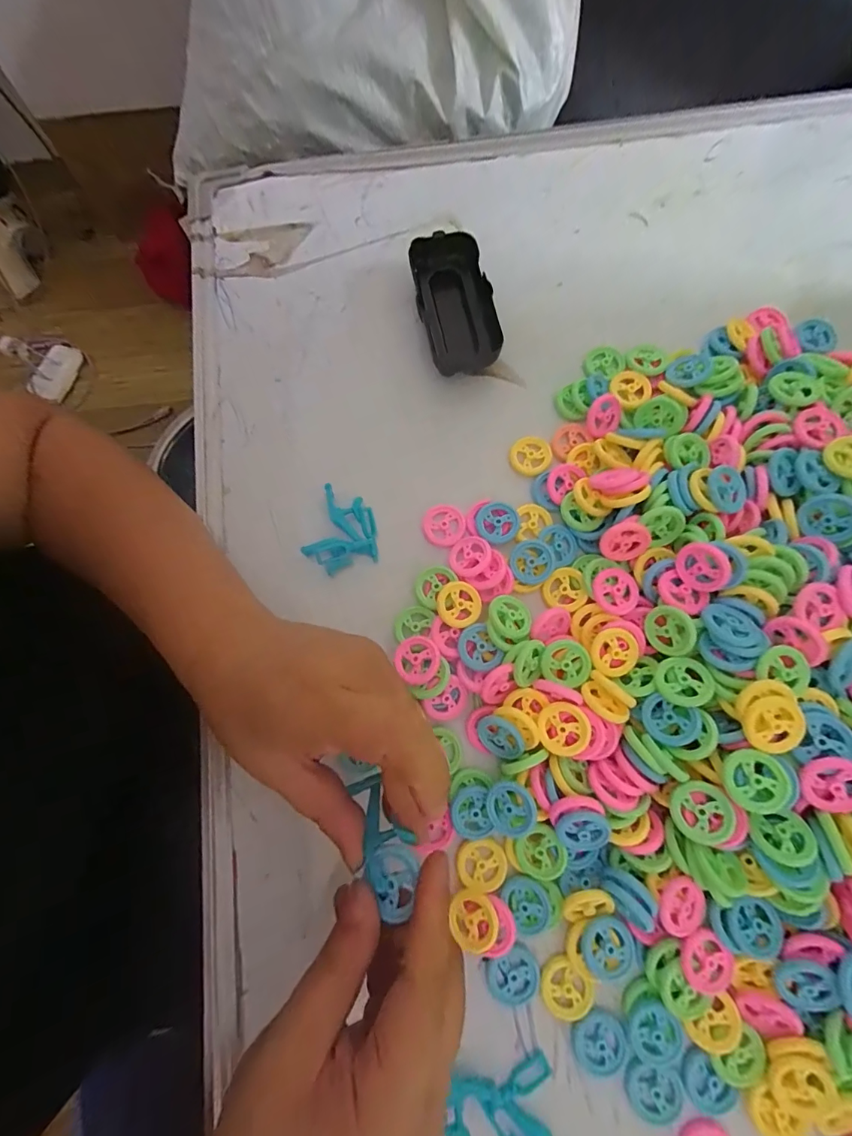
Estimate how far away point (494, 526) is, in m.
0.303
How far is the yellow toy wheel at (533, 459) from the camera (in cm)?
32.1
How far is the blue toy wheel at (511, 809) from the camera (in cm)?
25.7
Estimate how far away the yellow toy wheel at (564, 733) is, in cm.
26.0
